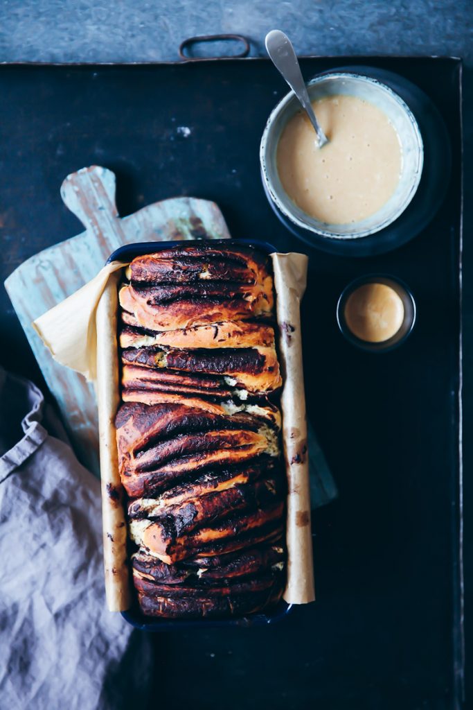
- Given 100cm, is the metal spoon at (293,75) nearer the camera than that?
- yes
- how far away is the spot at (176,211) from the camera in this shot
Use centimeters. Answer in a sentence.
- The spot at (176,211) sits about 69cm away.
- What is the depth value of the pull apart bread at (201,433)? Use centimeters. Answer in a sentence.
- I'd estimate 59cm.
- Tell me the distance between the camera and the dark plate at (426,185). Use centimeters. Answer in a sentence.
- It's about 68cm away.
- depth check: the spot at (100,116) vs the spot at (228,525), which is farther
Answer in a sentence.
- That would be the spot at (100,116).
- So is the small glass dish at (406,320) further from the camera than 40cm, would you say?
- yes
